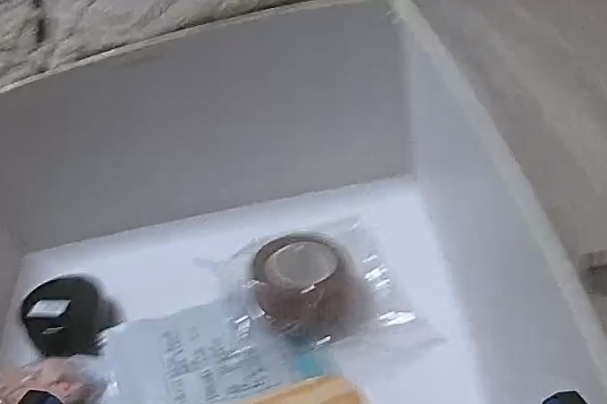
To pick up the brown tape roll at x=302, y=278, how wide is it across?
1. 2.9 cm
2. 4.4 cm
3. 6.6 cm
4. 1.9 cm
2
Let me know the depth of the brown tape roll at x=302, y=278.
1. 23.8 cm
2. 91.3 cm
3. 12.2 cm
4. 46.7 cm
1
